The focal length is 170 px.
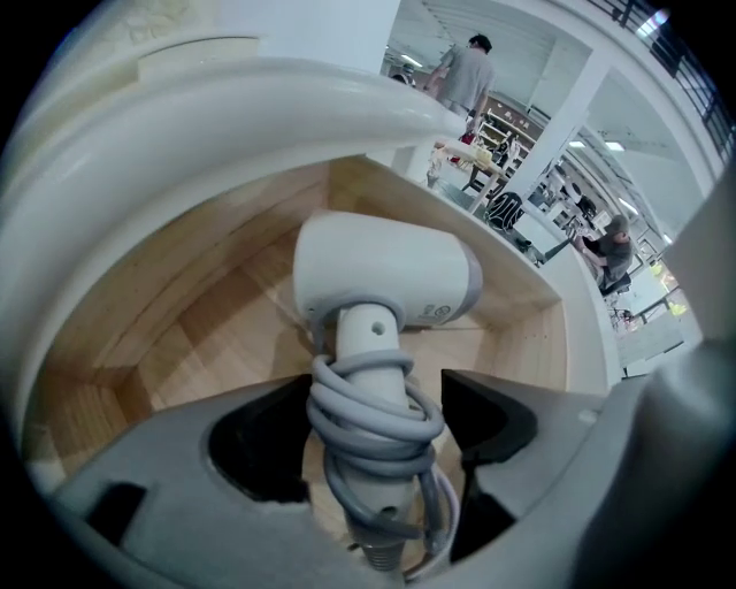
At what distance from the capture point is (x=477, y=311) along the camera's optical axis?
15.6cm

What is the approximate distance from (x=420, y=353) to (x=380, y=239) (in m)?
0.10

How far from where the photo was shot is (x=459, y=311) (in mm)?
112

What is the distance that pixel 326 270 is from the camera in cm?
9.8

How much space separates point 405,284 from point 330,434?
8.7 centimetres

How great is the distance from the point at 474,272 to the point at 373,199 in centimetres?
10.8

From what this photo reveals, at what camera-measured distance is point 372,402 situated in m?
0.07

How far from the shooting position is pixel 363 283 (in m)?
0.10

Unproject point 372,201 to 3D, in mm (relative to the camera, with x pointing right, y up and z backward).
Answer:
(1, 87, -151)

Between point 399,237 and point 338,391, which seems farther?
point 399,237

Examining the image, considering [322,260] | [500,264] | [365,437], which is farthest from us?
[500,264]

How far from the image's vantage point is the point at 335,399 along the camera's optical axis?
0.07 metres

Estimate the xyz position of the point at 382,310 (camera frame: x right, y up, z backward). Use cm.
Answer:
(0.7, -0.9, -9.8)

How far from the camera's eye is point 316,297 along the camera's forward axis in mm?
101

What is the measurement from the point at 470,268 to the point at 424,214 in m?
0.06

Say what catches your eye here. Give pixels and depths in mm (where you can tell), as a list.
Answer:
- open drawer (207,333)
- hair dryer (386,276): 100 mm

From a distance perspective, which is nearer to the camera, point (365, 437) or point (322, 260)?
point (365, 437)

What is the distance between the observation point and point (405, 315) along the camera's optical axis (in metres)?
0.11
